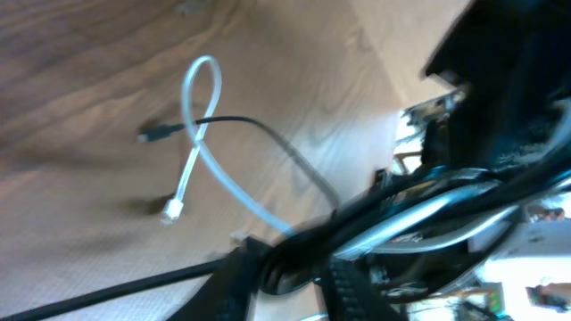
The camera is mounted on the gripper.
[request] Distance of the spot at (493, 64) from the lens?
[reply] Depth: 12.7 cm.
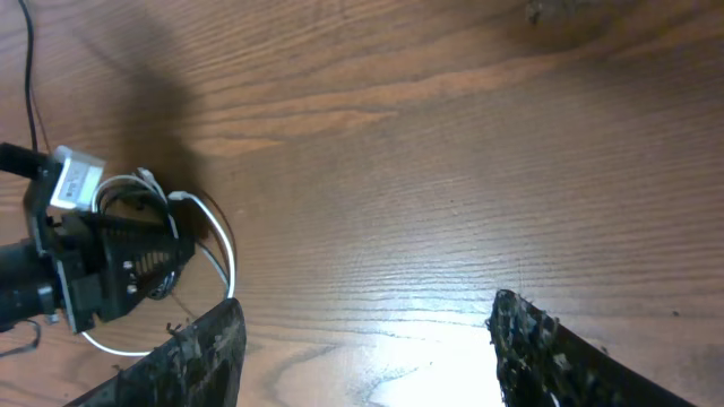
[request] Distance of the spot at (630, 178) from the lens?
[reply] Depth: 22.7 cm.
